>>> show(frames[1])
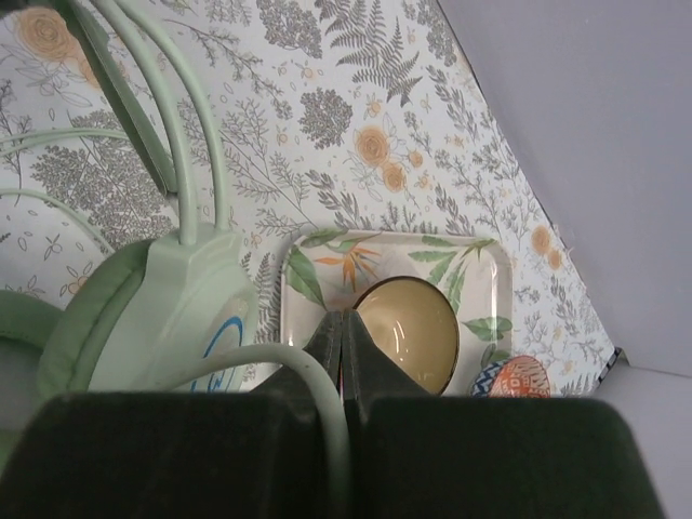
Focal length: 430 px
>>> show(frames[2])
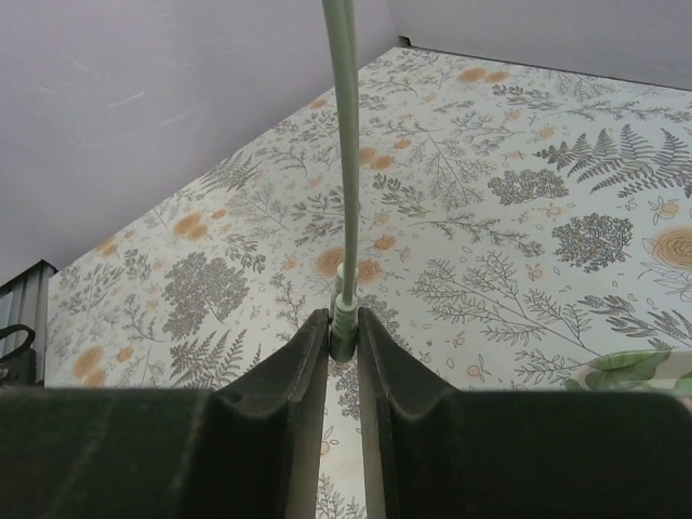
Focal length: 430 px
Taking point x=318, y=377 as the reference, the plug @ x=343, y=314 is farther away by 24 mm.
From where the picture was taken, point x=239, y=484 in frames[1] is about 30 mm away.
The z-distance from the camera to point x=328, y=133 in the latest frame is 630 mm.
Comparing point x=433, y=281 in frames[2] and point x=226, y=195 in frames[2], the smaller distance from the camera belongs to point x=433, y=281 in frames[2].
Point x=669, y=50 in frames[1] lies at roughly 392 mm from the camera.
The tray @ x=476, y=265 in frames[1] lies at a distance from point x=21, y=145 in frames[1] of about 459 mm.
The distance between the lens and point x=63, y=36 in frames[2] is 568 mm.
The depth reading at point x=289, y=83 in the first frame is 406 mm.
